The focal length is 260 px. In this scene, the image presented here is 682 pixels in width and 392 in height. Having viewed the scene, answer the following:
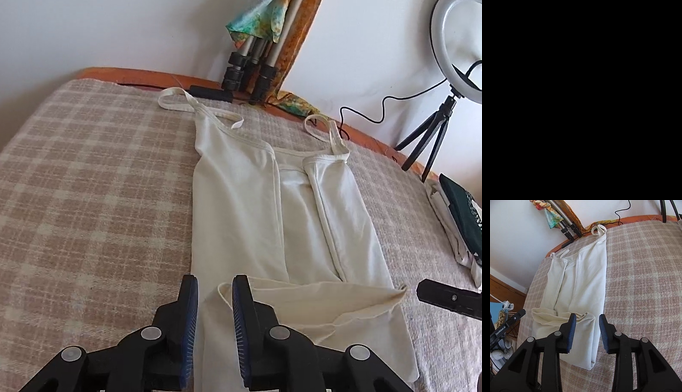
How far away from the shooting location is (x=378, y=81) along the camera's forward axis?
44.0 cm

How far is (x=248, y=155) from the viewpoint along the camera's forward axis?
0.293m

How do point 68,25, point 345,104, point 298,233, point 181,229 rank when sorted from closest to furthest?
point 181,229, point 298,233, point 68,25, point 345,104

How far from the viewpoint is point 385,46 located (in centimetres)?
38.2

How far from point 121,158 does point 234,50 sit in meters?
0.285

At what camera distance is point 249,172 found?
0.277m

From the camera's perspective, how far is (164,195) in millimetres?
231

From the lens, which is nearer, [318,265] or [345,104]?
[318,265]

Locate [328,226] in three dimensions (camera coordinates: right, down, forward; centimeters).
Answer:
(9.4, 3.1, 26.9)

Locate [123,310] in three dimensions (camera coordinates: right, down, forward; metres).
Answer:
(-0.079, 0.077, 0.153)

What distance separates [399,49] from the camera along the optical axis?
0.381 m

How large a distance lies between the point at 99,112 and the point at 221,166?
0.178m

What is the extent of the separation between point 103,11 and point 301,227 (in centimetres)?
45.1

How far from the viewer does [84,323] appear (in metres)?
0.137

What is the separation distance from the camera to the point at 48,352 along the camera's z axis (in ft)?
0.370

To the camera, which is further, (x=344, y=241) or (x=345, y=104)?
(x=345, y=104)

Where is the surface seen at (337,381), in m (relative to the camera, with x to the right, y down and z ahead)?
(0.031, 0.055, 0.061)

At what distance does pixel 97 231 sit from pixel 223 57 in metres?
0.361

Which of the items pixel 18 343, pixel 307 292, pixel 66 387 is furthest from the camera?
pixel 307 292

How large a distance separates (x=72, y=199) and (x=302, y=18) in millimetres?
385

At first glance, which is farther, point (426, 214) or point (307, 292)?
point (426, 214)

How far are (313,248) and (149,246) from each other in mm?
147

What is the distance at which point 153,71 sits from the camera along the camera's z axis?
0.413 metres
